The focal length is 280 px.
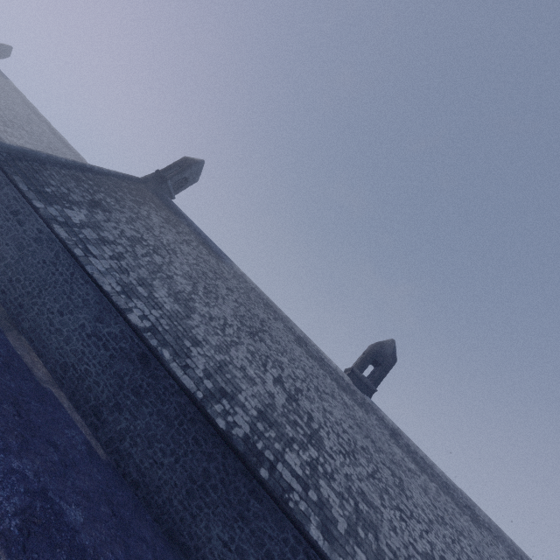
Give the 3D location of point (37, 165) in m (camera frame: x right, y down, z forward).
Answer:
(-11.78, -5.54, 13.59)

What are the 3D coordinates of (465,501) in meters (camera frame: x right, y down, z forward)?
(9.63, 11.49, 14.50)

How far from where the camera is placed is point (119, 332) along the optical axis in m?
10.0

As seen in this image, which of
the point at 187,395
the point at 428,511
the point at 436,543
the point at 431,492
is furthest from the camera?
the point at 431,492

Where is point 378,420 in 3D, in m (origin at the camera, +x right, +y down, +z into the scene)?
(5.44, 7.76, 15.48)

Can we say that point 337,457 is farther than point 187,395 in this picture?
Yes

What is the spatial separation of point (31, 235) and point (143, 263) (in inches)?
162

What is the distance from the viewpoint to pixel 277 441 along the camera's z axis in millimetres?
10000

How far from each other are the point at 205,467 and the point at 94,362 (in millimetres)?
5091

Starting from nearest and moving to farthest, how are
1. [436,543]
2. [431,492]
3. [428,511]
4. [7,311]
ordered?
[7,311], [436,543], [428,511], [431,492]

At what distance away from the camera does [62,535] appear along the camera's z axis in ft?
17.4

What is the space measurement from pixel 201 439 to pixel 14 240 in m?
10.5

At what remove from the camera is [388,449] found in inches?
555

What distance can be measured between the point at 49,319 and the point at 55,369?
6.00 ft

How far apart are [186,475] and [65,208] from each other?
12016 mm

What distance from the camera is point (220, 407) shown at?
9.63 m

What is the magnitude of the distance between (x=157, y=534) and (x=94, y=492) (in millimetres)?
2346

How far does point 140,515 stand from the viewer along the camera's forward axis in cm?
774

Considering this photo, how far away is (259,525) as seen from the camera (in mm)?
8281

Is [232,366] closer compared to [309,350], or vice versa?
[232,366]

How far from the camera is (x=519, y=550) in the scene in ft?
45.9

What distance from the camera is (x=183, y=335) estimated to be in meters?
11.1

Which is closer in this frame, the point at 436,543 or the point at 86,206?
the point at 436,543
